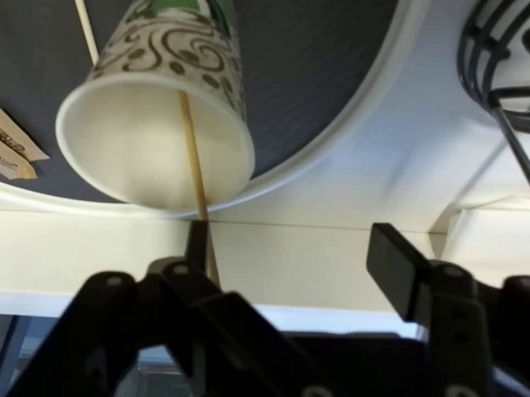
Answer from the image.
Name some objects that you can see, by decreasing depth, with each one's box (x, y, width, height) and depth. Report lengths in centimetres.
- wooden stir stick: [74, 0, 25, 66]; 25.6 cm
- patterned paper cup: [56, 0, 199, 210]; 20.1 cm

